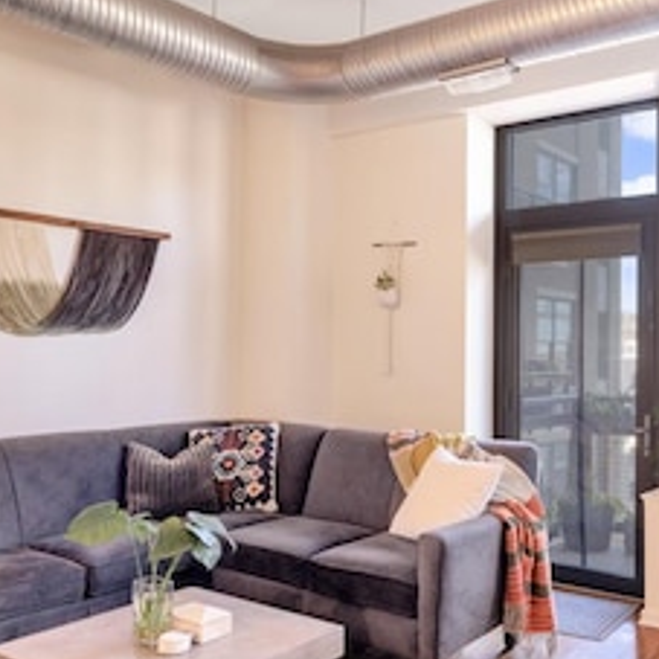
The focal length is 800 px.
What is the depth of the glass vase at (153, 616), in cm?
268.6
